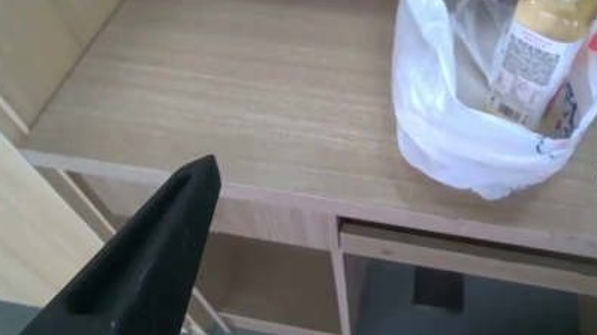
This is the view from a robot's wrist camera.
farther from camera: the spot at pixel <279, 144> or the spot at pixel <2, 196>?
spot at pixel <2, 196>
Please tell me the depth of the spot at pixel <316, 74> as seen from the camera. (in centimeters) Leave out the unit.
53.7
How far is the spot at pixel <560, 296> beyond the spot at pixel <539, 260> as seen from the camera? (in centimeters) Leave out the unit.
55.3
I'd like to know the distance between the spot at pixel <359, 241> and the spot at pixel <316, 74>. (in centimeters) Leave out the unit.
18.7
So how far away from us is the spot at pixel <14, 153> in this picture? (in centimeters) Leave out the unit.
52.8
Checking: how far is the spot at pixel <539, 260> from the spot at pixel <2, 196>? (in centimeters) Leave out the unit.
61.8
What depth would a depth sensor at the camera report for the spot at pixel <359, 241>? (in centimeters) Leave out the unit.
53.1
